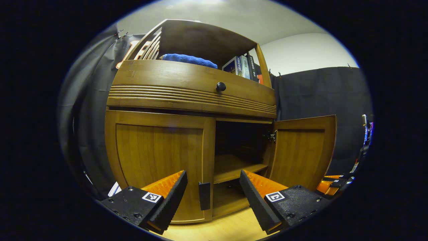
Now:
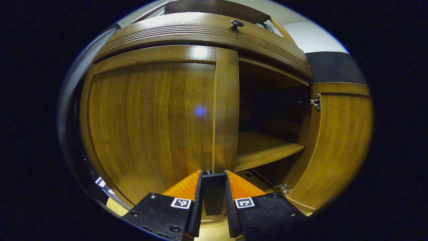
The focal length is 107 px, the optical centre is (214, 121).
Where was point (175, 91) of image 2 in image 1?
[182, 144]
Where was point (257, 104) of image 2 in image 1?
[232, 132]
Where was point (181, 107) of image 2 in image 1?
[185, 152]
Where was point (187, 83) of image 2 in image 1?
[188, 140]
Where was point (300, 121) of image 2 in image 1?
[264, 148]
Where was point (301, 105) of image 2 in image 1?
[264, 137]
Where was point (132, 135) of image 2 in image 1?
[157, 166]
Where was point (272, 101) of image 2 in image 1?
[244, 131]
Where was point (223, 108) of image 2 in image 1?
[207, 152]
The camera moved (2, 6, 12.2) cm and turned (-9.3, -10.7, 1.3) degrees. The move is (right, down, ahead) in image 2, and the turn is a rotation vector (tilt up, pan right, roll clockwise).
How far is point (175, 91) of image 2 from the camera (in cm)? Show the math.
In image 1: (182, 144)
Lens distortion: too large to triangulate
Depth by eye: about 11.4 cm
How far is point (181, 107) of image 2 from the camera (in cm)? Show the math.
In image 1: (185, 152)
Lens distortion: too large to triangulate
Depth by eye: about 12.0 cm
